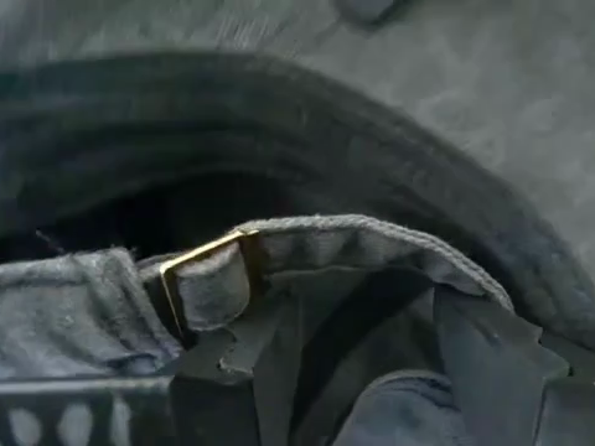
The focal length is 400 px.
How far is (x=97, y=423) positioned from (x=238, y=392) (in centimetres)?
2.1

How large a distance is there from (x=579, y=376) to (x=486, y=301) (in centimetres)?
3.2

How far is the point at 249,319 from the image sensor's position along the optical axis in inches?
3.12

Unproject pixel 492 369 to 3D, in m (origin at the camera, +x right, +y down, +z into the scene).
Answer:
(0.036, 0.027, 0.071)

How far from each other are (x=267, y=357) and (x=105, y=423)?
3.3 cm

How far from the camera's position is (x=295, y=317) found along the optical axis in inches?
3.52

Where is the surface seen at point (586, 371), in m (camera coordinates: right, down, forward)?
(0.044, 0.023, 0.056)

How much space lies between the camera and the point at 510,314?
0.257 feet

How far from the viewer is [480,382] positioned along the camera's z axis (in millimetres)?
76

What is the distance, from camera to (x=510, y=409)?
65 millimetres

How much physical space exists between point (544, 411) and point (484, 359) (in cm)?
1.8

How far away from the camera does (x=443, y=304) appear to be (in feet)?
0.308

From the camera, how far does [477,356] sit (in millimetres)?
76

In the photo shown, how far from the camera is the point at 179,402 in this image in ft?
0.124

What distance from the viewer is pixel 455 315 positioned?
0.282 ft

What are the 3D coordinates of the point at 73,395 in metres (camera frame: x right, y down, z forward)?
(-0.019, 0.015, 0.037)

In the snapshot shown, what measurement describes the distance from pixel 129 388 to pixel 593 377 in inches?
2.41
